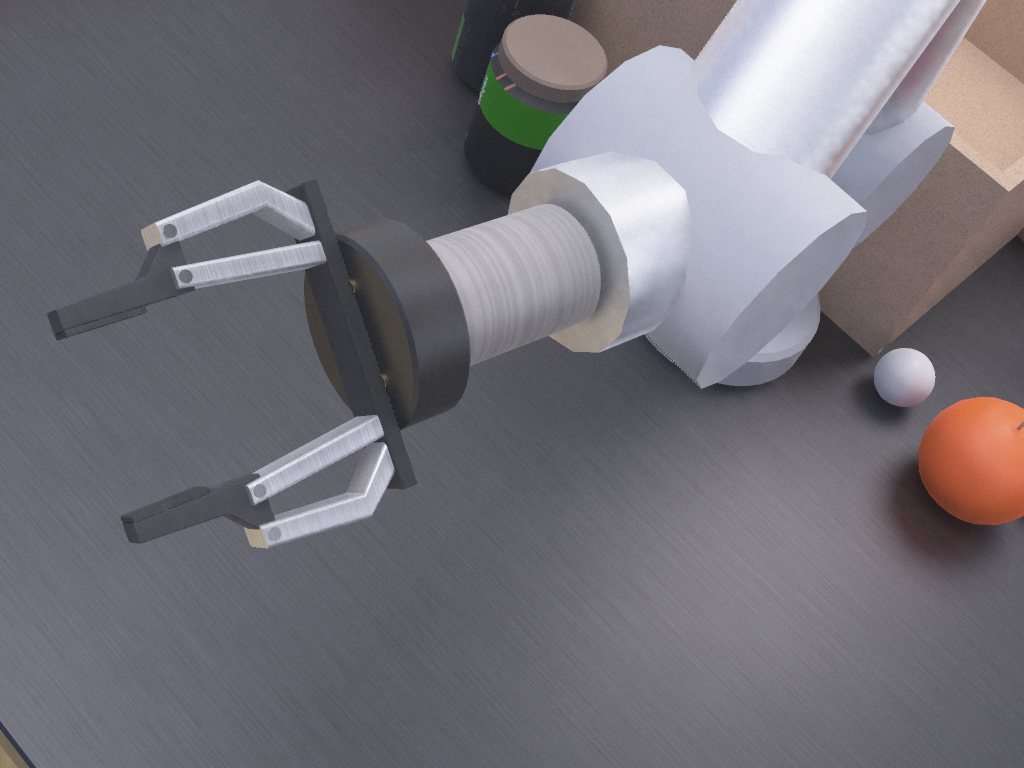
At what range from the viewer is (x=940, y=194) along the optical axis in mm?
803

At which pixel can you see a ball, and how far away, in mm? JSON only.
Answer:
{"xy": [904, 377], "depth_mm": 851}

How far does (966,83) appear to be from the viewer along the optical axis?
112.1 cm

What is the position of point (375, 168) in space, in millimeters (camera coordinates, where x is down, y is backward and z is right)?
(-148, -882, -94)

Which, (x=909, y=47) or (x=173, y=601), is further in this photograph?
(x=173, y=601)

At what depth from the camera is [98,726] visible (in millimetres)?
621

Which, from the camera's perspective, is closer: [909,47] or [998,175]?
[909,47]

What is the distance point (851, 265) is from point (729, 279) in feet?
1.382

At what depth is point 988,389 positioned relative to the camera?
35.97 inches

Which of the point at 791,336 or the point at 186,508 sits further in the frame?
the point at 791,336

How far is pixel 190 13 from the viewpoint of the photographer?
3.029 ft

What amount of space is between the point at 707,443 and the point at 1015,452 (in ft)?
0.608

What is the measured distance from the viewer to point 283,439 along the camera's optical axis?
2.428ft

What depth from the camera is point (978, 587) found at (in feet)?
2.654

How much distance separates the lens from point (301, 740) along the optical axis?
643 mm

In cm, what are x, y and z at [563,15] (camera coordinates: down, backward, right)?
(-25.8, -90.0, 3.6)

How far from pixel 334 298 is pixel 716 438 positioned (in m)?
0.432

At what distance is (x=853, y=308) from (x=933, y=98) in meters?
0.303
